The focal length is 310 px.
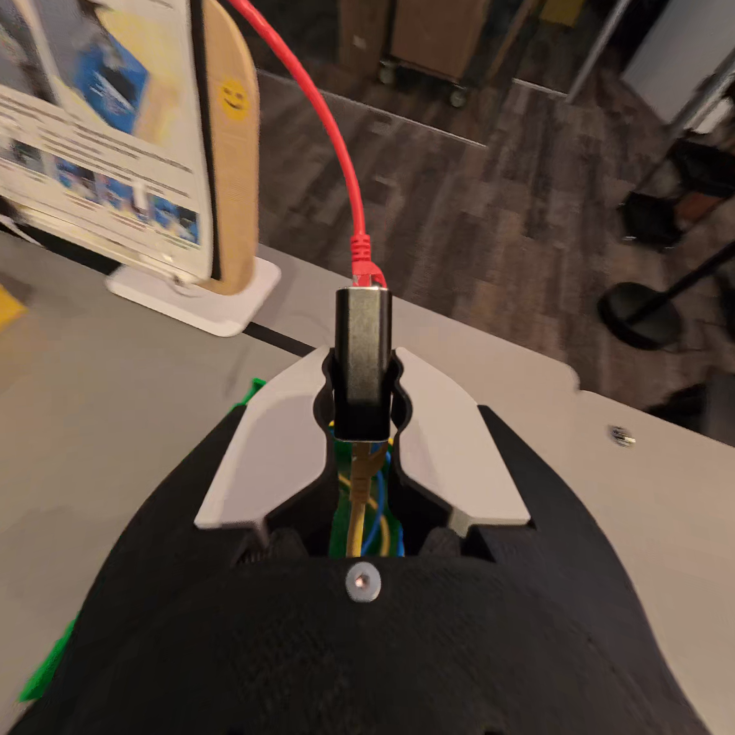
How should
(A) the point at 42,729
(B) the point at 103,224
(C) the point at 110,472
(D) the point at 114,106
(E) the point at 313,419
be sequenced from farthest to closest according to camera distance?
(C) the point at 110,472 > (B) the point at 103,224 > (D) the point at 114,106 > (E) the point at 313,419 > (A) the point at 42,729

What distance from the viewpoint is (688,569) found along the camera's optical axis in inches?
16.50

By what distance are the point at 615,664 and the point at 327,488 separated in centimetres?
5.4

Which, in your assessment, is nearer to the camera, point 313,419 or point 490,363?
point 313,419

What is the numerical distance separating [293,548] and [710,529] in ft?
2.222

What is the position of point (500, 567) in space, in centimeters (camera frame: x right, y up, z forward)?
(2.3, -3.4, 5.3)

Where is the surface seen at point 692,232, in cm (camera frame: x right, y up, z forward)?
(212.1, 88.0, 201.1)

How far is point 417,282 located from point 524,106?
235.2cm

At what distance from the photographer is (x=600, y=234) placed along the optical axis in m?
1.892

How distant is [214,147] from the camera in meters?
0.261

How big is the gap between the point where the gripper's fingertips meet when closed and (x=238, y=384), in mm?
349

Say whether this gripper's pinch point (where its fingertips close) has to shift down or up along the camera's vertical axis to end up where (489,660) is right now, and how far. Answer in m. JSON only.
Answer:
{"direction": "down", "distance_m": 0.047}

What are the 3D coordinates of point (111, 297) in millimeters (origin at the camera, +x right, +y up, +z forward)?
(-397, 108, 478)

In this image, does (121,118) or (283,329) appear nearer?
(121,118)

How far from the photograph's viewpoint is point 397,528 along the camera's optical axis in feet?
1.144

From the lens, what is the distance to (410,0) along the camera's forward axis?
199.0 cm

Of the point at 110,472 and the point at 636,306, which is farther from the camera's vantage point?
the point at 636,306

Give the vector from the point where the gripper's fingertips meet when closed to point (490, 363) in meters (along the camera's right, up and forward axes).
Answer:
(0.204, -0.001, 0.363)

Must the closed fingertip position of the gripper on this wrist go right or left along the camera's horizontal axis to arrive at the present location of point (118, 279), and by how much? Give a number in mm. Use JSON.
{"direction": "left", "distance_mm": 393}

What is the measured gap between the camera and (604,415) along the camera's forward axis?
51.9 centimetres

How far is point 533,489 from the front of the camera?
2.71 inches

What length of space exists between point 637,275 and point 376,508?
2.168m

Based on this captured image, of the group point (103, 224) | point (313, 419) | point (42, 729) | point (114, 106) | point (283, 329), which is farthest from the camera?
point (283, 329)

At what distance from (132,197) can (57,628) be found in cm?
43.5

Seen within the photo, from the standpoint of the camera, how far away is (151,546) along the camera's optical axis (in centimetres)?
5.9

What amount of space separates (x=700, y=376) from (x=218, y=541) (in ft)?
6.996

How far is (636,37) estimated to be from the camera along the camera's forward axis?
10.394 feet
